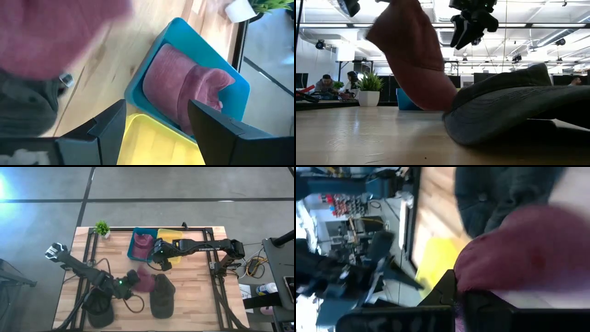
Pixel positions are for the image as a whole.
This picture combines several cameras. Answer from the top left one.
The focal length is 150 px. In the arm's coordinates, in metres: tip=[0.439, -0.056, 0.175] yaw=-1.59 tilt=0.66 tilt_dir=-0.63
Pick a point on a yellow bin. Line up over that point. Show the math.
Yellow bin: pixel (151, 142)
Spot straight below the gripper: (111, 107)
Gap right in the image ≈ 0.086 m
Gap up in the image ≈ -0.068 m
Image right, in the arm's axes = (cos(yaw), sin(yaw)) = (cos(-1.59), sin(-1.59)) = (-0.019, -1.000)
Image up, in the arm's axes = (-sin(yaw), cos(yaw)) = (1.000, -0.019)
Move = gap right · image right + gap up · image up = 0.086 · (-0.019, -1.000) + (-0.068) · (1.000, -0.019) = (-0.070, -0.085) m
Goal = tip + move = (0.439, -0.056) + (-0.070, -0.085) = (0.369, -0.141) m
Length of the move = √((-0.070)² + (-0.085)²) = 0.110 m
Already lined up (within 0.02 m)? 0.110 ≥ 0.02, so no
